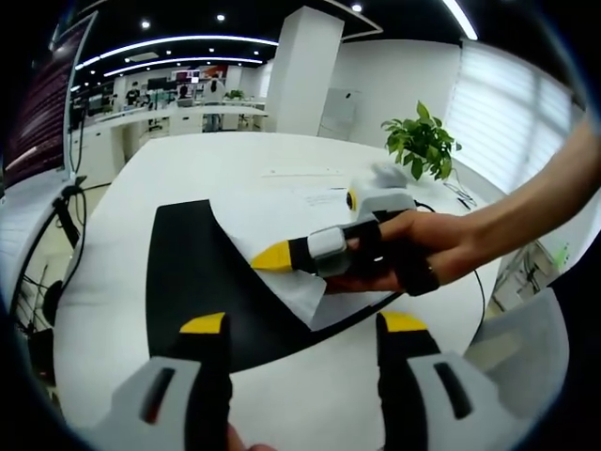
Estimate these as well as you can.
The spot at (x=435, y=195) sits 74.5 centimeters from the camera.
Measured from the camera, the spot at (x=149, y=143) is 65.3 centimeters away.
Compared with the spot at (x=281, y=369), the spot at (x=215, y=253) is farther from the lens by 10.6 centimeters.
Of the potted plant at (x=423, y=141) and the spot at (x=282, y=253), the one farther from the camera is the potted plant at (x=423, y=141).
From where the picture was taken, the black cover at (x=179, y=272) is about 22.1 centimeters away.
